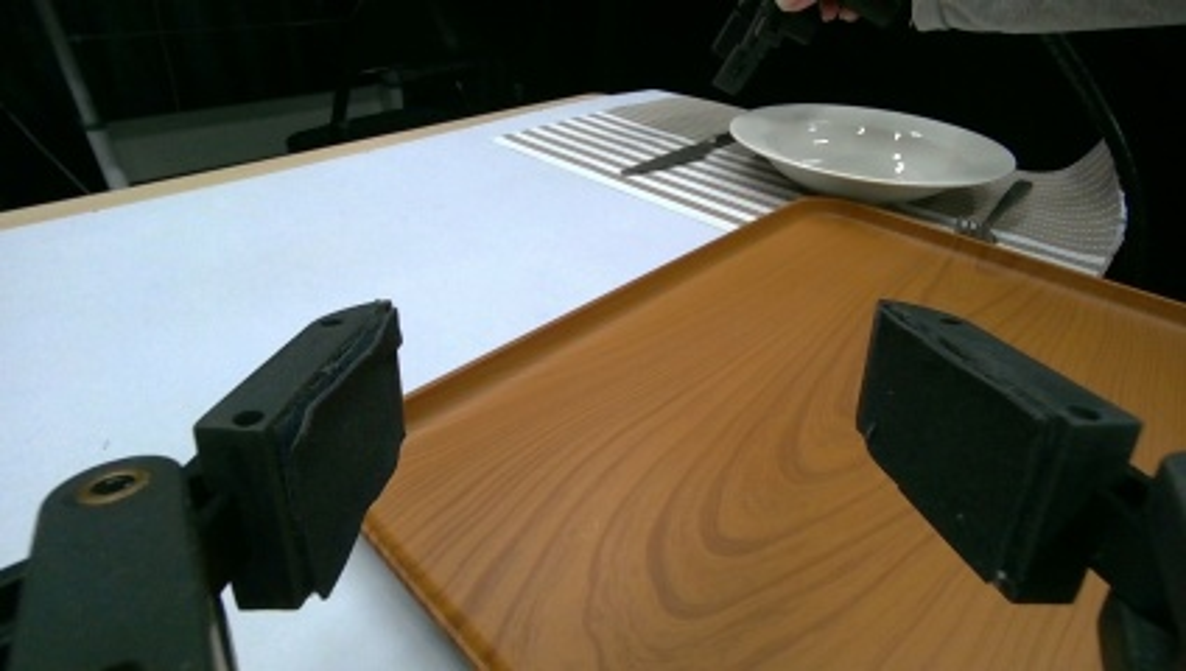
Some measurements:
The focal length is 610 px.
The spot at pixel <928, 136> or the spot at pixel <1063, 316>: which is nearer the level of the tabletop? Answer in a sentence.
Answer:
Of the spot at pixel <928, 136> and the spot at pixel <1063, 316>, the spot at pixel <1063, 316> is lower.
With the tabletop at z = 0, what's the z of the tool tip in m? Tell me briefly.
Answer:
The tool tip's height over the tabletop is 0.105 m.
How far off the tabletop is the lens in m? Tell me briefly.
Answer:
The lens's height over the tabletop is 0.169 m.
